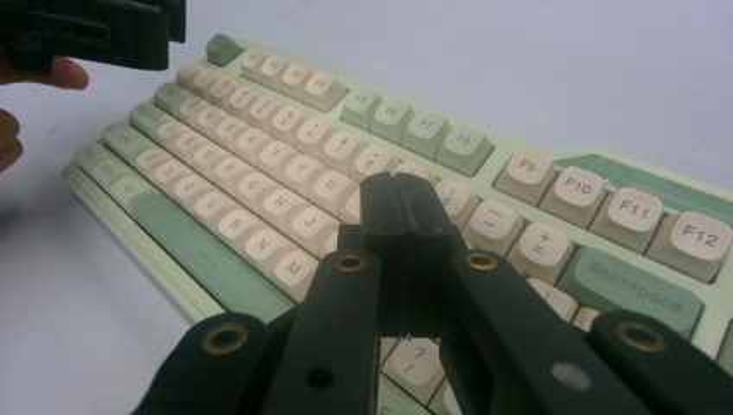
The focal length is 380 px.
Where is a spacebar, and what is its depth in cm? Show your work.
Location: (232, 280)
Opposite edges: (194, 276), (222, 243)
Span in the image = √((222 - 194)² + (276 - 243)²) = 43 px
True span ≈ 1.7 cm
Distance from the camera = focal length · true span / span in the image = 380 · 1.7 / 43 = 15.0 cm
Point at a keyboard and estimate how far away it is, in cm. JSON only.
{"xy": [216, 178], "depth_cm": 18.3}
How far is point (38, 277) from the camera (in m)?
0.20
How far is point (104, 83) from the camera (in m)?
0.31
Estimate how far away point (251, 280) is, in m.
0.15
